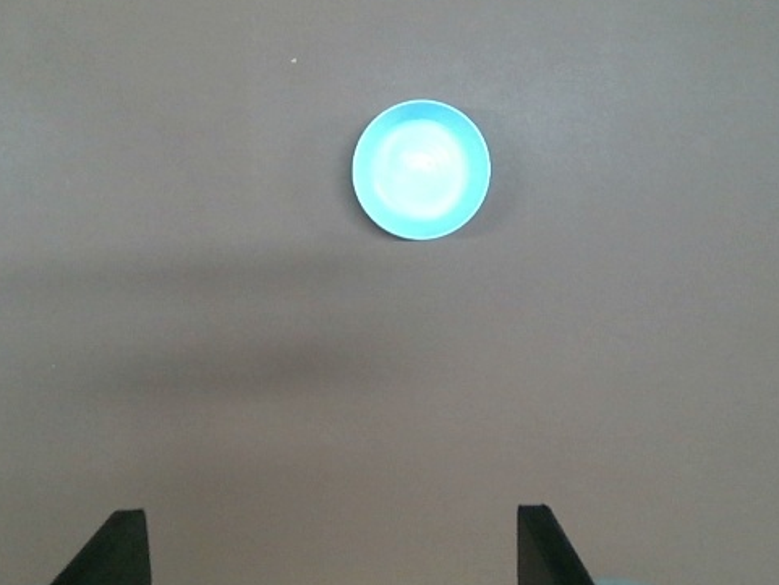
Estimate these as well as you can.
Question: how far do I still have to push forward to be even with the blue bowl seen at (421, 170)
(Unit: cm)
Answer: 43.0

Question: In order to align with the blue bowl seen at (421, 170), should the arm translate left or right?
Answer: right

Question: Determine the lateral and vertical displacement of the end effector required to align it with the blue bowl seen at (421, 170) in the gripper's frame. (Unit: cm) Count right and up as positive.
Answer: 5.8, 12.0

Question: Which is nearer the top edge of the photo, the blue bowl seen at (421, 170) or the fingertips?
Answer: the blue bowl seen at (421, 170)

